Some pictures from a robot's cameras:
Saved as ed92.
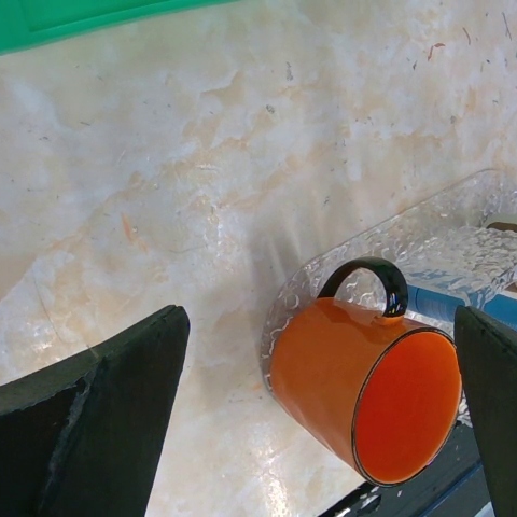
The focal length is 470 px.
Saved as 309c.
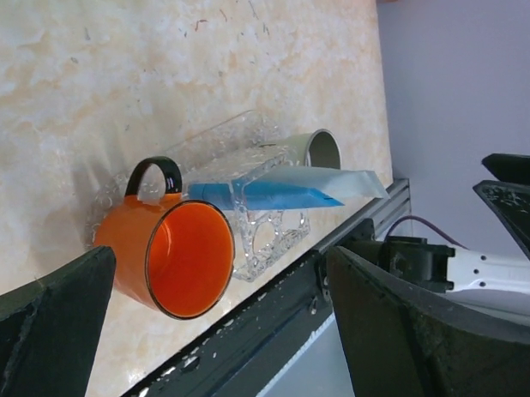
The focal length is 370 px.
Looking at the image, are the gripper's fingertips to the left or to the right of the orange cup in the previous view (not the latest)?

left

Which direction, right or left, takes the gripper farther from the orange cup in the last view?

right

